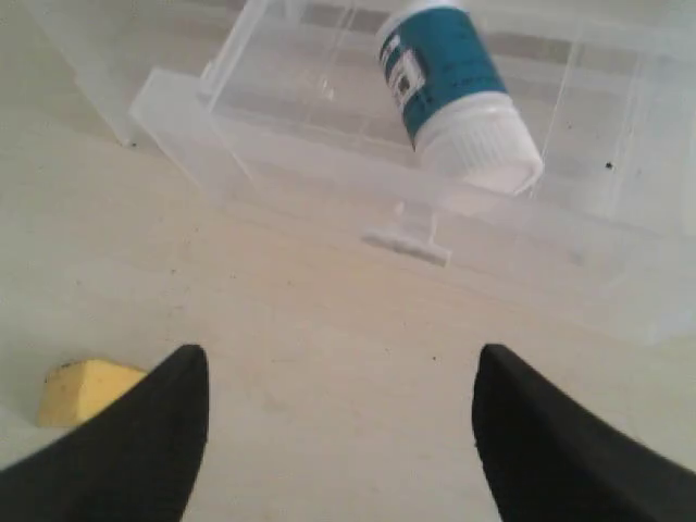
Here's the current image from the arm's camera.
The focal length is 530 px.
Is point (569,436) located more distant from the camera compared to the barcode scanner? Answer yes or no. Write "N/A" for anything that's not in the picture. N/A
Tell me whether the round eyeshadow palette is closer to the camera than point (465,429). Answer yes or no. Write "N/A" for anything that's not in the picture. N/A
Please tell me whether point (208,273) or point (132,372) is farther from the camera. Comparing point (208,273) with point (132,372), the object at greater depth is point (208,273).
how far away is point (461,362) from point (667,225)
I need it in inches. The distance of point (667,225) from point (461,362) is about 7 inches.
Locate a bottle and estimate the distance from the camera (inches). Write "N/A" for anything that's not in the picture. (458,94), 10 inches
